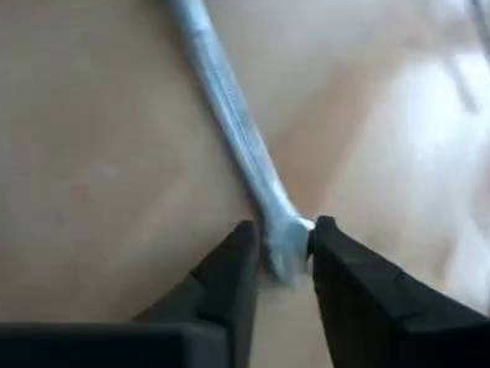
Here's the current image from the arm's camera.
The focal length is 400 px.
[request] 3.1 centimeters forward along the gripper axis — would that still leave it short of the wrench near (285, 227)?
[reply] no
